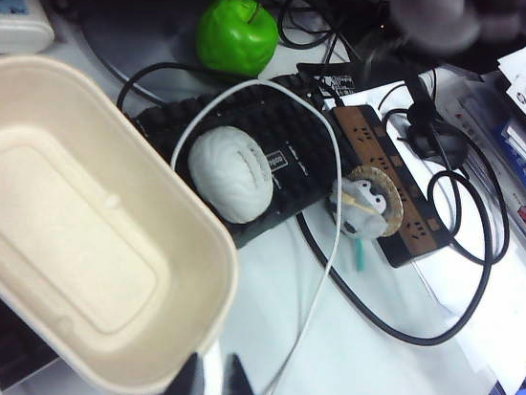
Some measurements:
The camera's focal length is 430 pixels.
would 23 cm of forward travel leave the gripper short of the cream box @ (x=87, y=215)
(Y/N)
N.
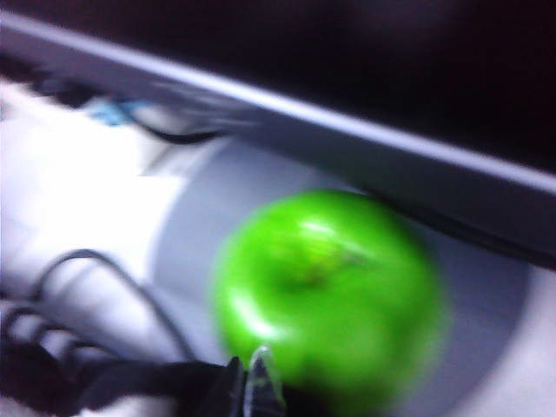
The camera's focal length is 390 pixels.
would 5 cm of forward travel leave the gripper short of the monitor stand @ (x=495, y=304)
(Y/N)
Y.
